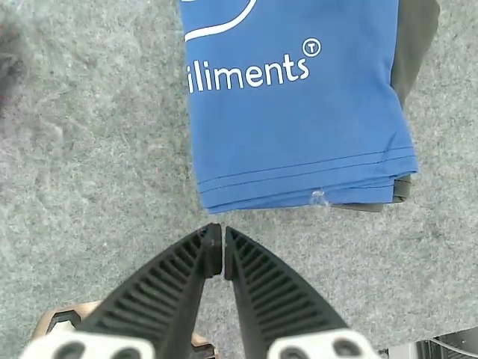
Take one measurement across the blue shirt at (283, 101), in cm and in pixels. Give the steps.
Actual span: about 14.1 cm
Opposite edges: (189, 107), (396, 94)
Span in the image = sqrt((396 - 189)^2 + (107 - 94)^2) = 207 px
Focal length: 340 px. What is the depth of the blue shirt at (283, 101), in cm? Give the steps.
Depth = focal length * actual span / span in the image = 340 * 14.1 / 207 = 23.2 cm
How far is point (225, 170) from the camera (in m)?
0.216
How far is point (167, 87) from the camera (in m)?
0.246
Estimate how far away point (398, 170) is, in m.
0.229
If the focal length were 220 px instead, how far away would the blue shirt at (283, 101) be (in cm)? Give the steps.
Depth = focal length * actual span / span in the image = 220 * 14.1 / 207 = 15.0 cm
